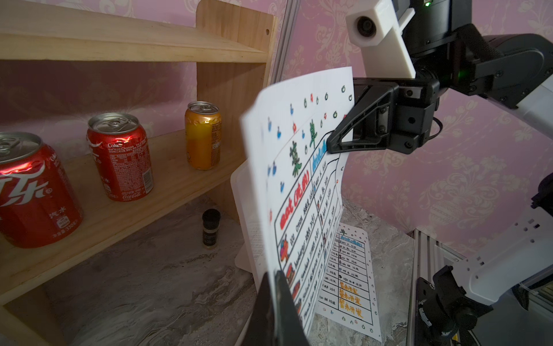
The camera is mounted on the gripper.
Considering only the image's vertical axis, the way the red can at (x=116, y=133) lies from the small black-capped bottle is up.
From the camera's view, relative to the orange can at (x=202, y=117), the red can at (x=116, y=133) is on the left.
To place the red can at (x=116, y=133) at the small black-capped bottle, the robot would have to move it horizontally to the right in the image.
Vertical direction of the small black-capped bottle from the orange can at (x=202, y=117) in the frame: down
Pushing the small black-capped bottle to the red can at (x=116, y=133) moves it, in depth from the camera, closer
